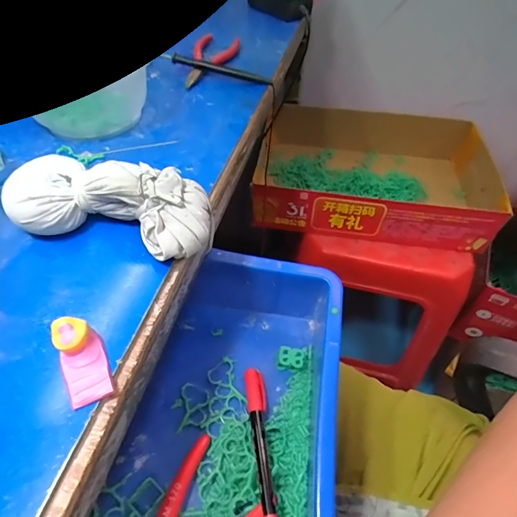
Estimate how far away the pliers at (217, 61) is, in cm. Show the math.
Edge pixels: (186, 80), (240, 42)
Real span across the line of sight ≈ 7.8 cm
Span in the image = √((240 − 186)² + (80 − 42)²) = 66 px
Focal length ≈ 380 px
Distance = focal length × real span ÷ span in the image = 380 × 7.8 ÷ 66 = 44.9 cm
